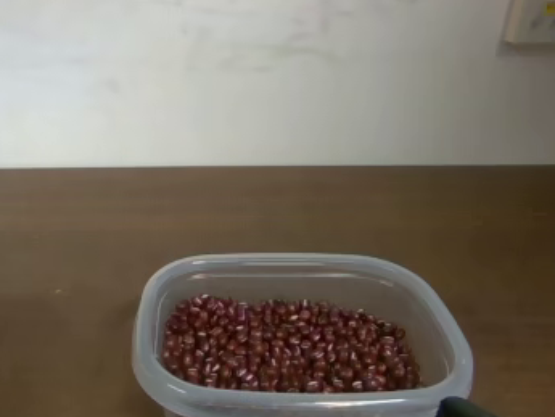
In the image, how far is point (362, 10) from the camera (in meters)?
0.573

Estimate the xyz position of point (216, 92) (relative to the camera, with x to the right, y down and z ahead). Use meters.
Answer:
(-0.070, -0.130, 0.588)

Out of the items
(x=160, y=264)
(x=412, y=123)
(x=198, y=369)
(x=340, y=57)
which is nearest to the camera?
(x=198, y=369)

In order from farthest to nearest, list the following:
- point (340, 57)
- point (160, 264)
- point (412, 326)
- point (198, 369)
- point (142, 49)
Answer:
point (340, 57)
point (142, 49)
point (160, 264)
point (412, 326)
point (198, 369)

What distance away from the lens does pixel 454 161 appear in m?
0.673

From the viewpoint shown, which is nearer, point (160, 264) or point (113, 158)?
point (160, 264)

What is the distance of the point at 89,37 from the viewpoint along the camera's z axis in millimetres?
539

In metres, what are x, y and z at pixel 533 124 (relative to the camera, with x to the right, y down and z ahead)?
(0.288, -0.095, 0.664)

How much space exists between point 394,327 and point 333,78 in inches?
14.03

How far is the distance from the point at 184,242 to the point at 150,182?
0.136 meters

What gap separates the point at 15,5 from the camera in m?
0.512

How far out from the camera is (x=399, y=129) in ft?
2.110

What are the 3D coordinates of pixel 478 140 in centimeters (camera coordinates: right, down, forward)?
(23.0, -7.8, 66.4)

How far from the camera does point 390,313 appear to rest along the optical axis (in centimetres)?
32.2

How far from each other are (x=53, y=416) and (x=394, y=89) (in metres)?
0.492

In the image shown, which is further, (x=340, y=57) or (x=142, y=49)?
(x=340, y=57)

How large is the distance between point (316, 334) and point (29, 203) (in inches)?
14.08

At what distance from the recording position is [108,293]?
395 mm

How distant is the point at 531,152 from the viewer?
681 millimetres

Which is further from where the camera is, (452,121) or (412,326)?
(452,121)

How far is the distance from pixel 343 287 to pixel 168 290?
107 millimetres

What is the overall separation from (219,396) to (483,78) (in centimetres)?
52.5

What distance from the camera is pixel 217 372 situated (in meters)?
0.270
